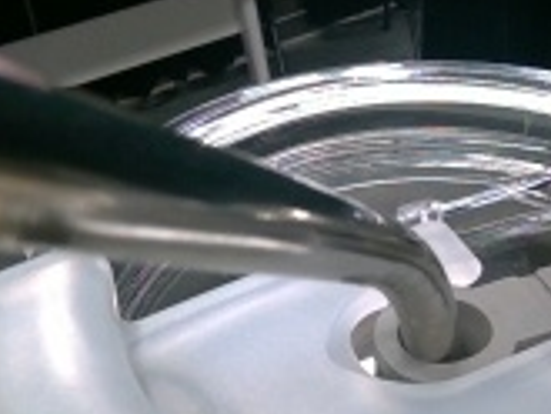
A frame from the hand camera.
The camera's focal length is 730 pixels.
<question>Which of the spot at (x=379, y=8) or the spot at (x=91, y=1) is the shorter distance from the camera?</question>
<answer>the spot at (x=91, y=1)</answer>
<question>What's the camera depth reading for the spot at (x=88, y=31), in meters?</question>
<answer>about 1.91m</answer>
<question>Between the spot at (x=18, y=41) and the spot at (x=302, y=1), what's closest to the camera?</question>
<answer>the spot at (x=18, y=41)</answer>
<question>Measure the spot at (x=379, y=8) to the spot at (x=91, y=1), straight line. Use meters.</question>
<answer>about 1.10m</answer>
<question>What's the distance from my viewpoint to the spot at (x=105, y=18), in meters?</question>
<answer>about 1.91m</answer>
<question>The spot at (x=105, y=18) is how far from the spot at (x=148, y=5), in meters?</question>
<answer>about 0.12m</answer>
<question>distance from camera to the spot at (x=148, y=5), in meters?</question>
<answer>about 1.94m</answer>
